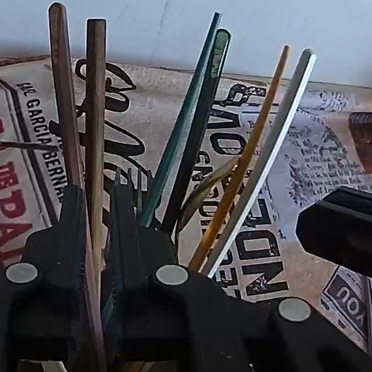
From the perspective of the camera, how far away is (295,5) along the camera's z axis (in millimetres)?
340

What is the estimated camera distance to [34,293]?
0.253 feet

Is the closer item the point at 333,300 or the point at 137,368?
the point at 137,368

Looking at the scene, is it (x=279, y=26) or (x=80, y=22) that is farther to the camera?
(x=279, y=26)

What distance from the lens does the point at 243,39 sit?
0.363 metres

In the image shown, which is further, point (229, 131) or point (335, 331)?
point (229, 131)

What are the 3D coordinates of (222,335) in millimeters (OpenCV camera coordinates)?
(8, 28, 71)

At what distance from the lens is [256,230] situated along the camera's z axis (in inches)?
14.04

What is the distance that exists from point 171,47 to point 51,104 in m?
0.127

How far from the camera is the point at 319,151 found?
17.40 inches

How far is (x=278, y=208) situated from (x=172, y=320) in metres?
0.313

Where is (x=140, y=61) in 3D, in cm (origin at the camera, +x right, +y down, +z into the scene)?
(-4.2, -11.7, 35.7)

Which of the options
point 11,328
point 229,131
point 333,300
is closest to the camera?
point 11,328

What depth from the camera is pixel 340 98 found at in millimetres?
421

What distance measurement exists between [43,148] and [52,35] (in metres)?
0.214

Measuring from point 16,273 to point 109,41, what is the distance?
0.293 metres

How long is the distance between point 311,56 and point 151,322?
0.131 metres

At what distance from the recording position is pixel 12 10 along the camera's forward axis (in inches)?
10.90

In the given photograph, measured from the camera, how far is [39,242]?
94 millimetres

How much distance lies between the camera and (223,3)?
0.322 metres

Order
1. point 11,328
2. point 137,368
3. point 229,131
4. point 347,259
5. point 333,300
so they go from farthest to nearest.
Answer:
point 229,131, point 333,300, point 137,368, point 347,259, point 11,328

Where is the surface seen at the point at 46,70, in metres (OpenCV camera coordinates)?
(-0.114, -0.094, 0.299)
